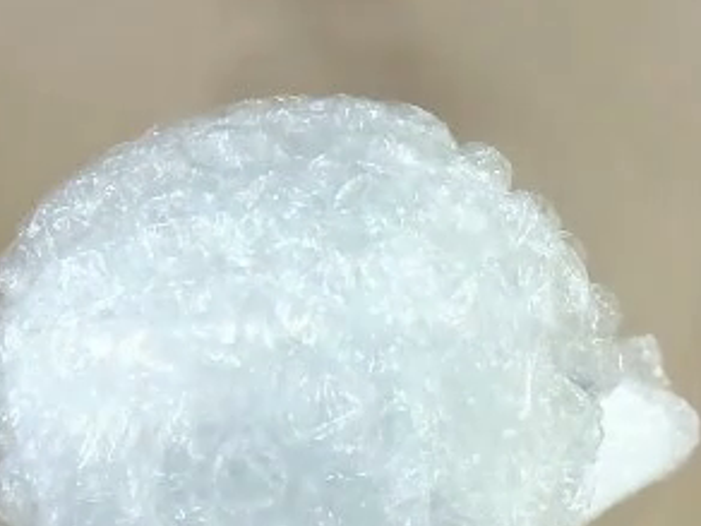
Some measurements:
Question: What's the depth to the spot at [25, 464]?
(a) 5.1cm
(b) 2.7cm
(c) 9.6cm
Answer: c

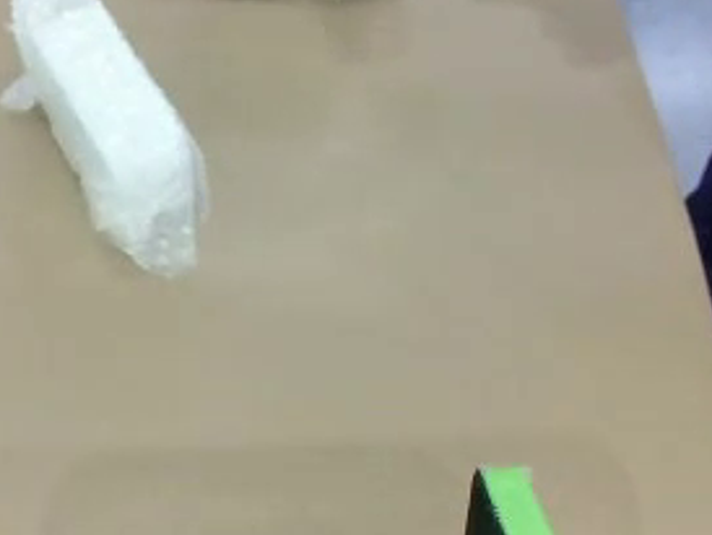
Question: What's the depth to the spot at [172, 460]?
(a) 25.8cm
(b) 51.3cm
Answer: b

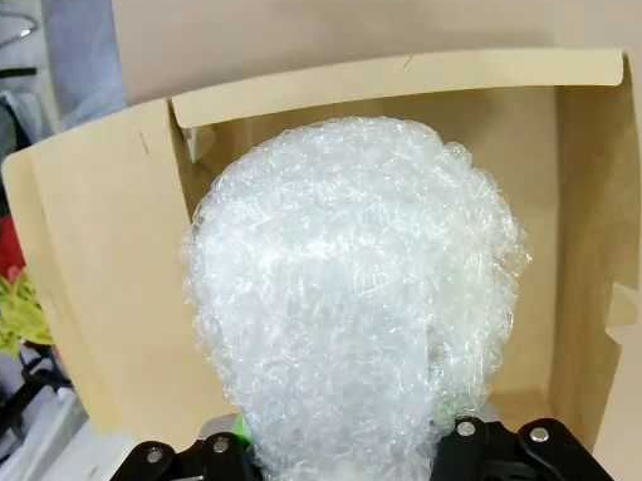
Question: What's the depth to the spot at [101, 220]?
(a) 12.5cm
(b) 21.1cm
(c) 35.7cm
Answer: b

